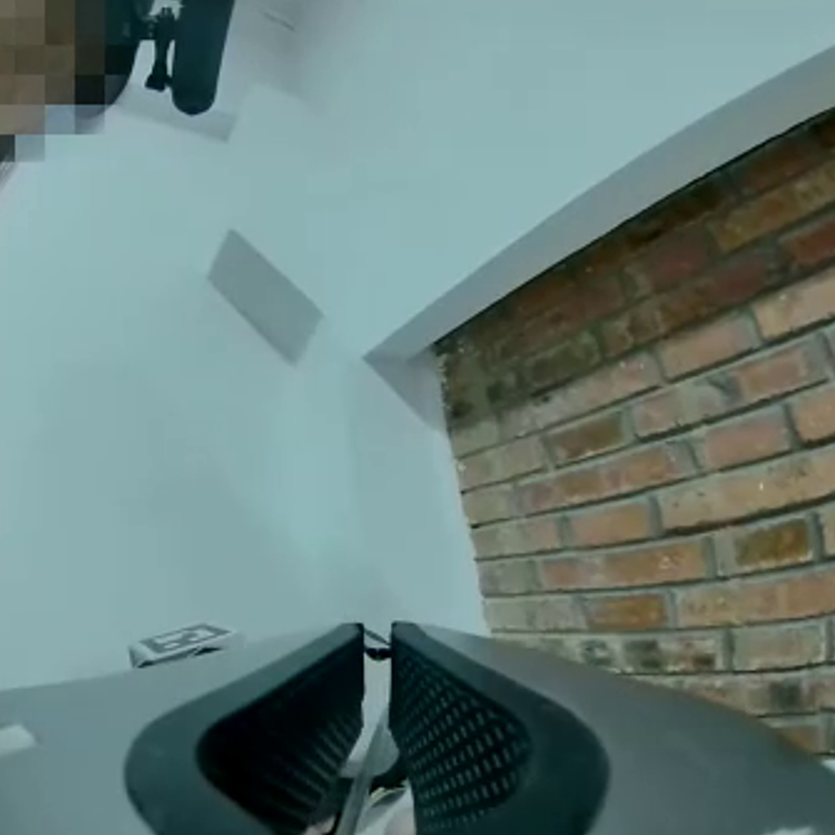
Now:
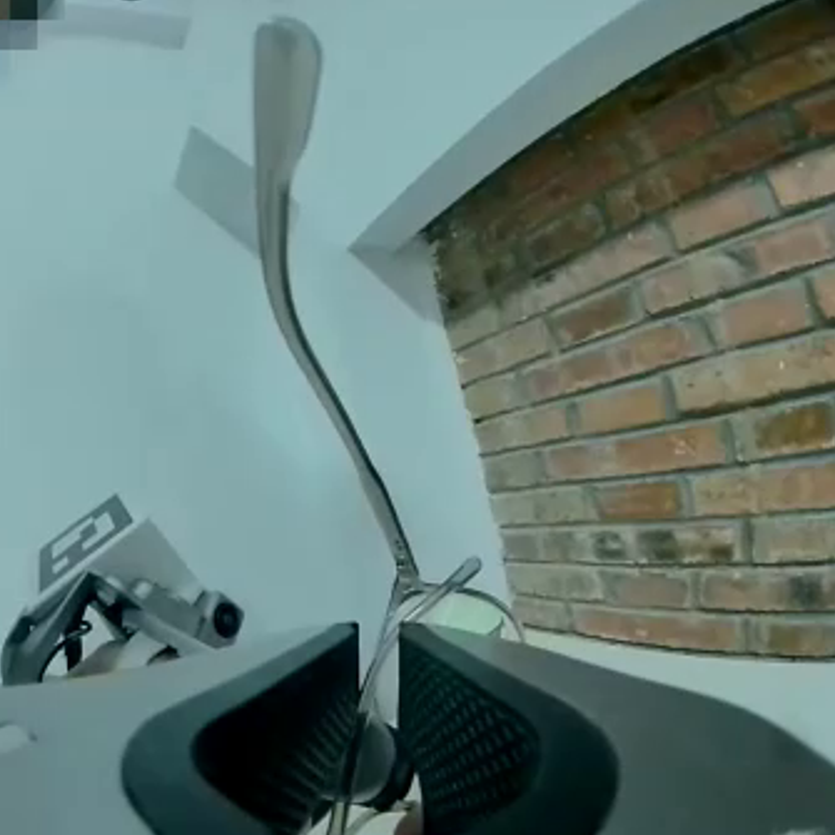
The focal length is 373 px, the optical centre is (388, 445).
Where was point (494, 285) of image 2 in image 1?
[496, 401]
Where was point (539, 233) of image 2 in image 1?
[540, 356]
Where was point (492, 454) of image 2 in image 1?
[487, 560]
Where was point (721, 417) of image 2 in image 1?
[703, 535]
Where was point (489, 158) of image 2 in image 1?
[498, 288]
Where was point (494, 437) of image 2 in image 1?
[490, 543]
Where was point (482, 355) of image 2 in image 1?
[481, 464]
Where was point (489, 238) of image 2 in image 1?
[494, 356]
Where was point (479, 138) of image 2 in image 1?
[491, 272]
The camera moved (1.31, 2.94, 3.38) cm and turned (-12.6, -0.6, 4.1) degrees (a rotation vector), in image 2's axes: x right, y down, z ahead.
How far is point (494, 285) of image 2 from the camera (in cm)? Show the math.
Match in image 1: (496, 401)
Lens distortion: too large to triangulate
Depth: about 53.7 cm
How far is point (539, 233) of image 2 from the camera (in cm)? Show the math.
Match in image 1: (540, 356)
Lens distortion: too large to triangulate
Depth: about 46.2 cm
